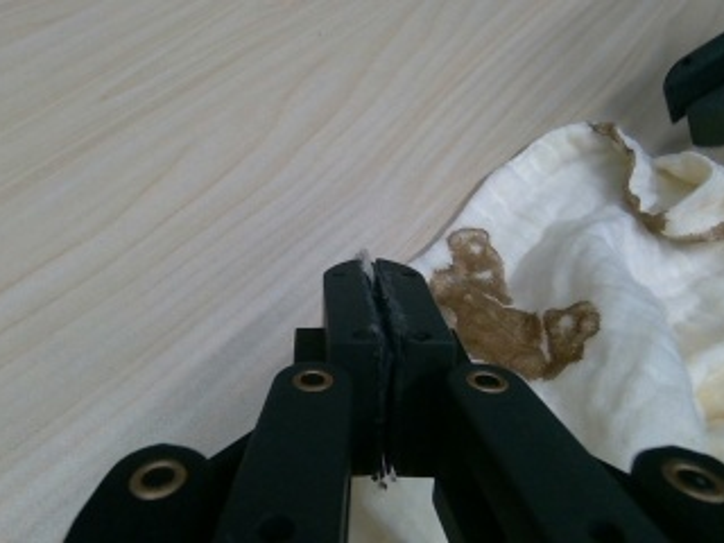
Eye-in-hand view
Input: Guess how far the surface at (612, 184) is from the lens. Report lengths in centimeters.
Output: About 20.7 centimeters.
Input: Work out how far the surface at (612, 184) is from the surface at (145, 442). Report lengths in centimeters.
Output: About 19.8 centimeters.
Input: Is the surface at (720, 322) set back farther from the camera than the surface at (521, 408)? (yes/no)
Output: Yes.
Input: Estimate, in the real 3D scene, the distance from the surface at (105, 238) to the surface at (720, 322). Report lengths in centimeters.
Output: About 21.8 centimeters.
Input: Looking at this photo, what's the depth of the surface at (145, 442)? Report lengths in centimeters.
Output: About 13.7 centimeters.
